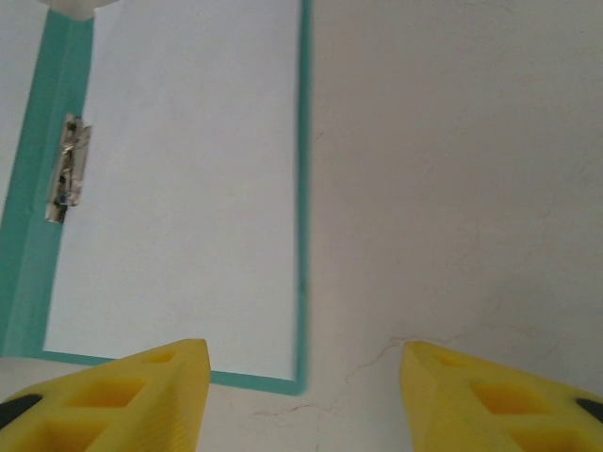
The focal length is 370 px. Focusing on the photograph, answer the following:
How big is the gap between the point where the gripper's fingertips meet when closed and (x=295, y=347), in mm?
92

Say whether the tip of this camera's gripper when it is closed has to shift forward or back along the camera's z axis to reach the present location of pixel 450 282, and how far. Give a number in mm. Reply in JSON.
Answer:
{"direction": "forward", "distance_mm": 61}

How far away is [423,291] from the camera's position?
0.522 feet

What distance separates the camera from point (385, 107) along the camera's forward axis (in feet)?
0.61

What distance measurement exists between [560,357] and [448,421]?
9.6 cm

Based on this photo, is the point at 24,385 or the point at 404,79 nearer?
the point at 404,79

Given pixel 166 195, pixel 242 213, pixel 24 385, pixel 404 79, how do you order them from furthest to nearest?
pixel 24 385, pixel 166 195, pixel 242 213, pixel 404 79

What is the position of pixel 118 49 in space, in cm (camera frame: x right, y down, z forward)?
(-15.6, -15.2, 31.6)

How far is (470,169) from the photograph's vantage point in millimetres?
160

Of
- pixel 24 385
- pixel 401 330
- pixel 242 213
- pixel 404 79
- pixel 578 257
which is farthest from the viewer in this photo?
pixel 24 385

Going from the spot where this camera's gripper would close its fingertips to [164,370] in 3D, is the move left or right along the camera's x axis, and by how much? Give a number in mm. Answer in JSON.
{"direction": "left", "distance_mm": 28}

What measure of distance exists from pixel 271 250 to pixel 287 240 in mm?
11

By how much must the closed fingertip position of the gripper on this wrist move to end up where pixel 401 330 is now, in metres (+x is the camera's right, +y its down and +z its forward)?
(0.043, 0.011, 0.066)

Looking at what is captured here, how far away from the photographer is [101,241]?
27.3 cm

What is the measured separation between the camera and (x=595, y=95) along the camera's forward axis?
0.14 meters

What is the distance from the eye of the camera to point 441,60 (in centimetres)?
17.6

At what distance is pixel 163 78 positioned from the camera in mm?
277

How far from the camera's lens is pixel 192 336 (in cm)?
21.4

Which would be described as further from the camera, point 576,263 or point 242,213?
point 242,213

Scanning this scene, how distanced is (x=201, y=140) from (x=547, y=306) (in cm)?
20.9

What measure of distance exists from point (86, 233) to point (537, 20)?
0.31 meters

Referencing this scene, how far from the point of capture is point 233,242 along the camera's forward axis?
213 millimetres

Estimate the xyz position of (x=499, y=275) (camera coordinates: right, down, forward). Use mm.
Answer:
(80, 20, 146)

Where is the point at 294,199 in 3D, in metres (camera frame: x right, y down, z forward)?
(-0.003, -0.014, 0.199)

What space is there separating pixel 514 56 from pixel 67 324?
32.5cm

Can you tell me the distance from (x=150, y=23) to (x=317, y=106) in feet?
0.63

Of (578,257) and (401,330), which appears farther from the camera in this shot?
(401,330)
